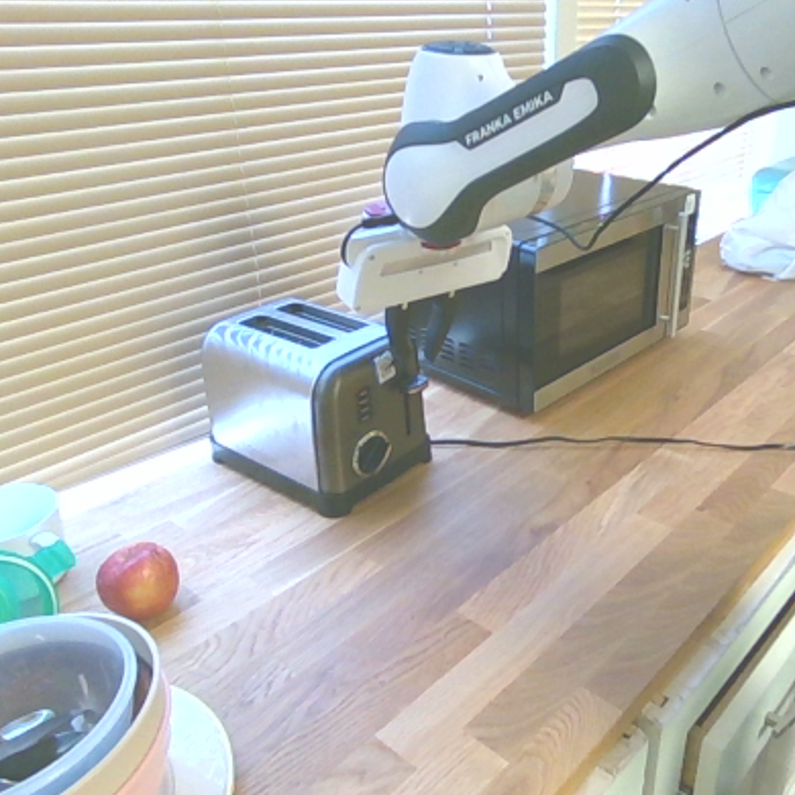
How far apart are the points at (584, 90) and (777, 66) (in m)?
0.123
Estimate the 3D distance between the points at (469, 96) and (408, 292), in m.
0.212
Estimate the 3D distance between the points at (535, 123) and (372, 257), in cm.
26.7
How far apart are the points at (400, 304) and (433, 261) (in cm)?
5.7
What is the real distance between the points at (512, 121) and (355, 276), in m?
0.269
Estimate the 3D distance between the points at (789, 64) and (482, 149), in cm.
21.9
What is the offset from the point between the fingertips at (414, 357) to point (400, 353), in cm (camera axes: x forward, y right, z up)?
-3.6, -1.2, 0.3
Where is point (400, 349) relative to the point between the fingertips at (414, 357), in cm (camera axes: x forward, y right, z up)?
-4.0, -1.1, 0.7
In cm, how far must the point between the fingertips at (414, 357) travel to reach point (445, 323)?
5.6
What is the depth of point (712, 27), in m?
0.513
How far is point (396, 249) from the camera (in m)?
0.804
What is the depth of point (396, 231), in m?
0.810
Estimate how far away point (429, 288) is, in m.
0.864
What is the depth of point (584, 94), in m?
0.551
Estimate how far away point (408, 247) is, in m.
0.813
